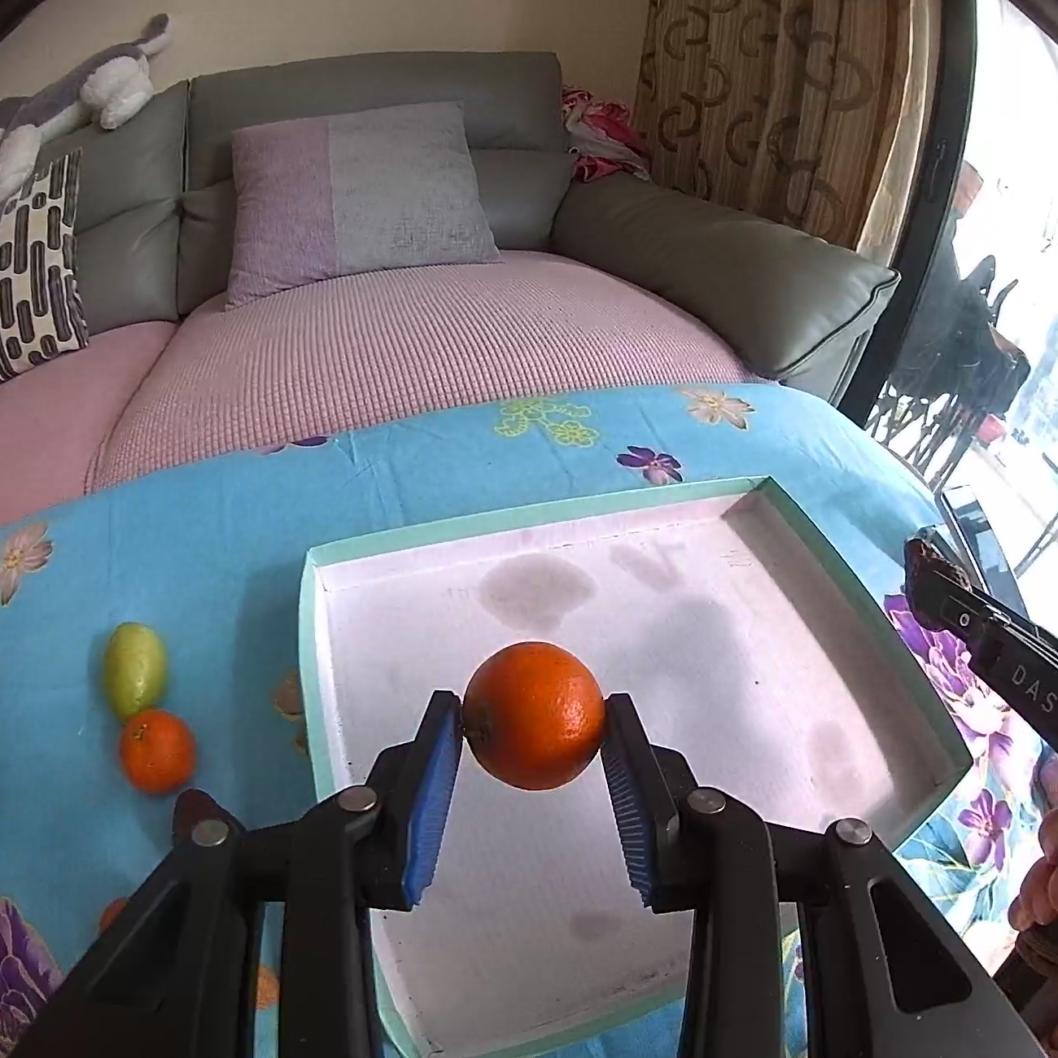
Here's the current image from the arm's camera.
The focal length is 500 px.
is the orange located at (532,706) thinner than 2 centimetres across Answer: No.
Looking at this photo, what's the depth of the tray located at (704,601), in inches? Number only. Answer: 10.4
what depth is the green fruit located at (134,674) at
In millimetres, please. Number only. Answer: 176
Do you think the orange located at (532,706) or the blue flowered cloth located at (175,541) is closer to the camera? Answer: orange
